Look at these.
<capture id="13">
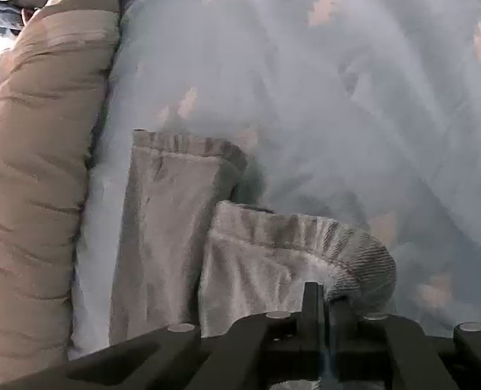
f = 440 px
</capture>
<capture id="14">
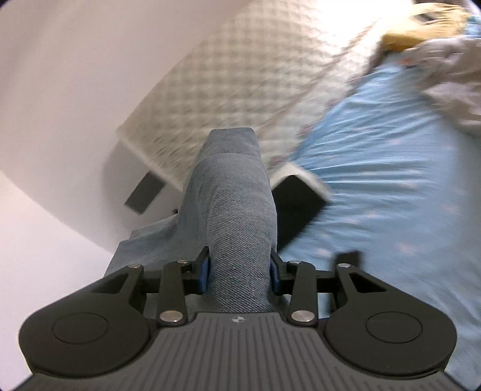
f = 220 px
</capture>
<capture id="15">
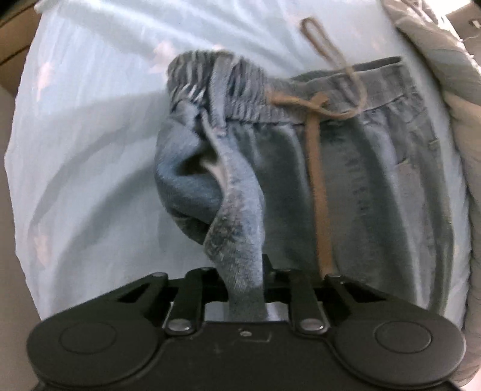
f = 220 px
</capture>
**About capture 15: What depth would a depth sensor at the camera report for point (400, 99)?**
Depth: 10.1 inches.

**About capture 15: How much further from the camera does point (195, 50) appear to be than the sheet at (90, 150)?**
Roughly 1.1 inches.

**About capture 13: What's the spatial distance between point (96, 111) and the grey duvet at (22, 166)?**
Roughly 5.1 inches in a straight line.

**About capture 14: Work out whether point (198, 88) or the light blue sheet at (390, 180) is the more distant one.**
The farther one is point (198, 88).

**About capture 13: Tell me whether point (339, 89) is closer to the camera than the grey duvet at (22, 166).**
Yes

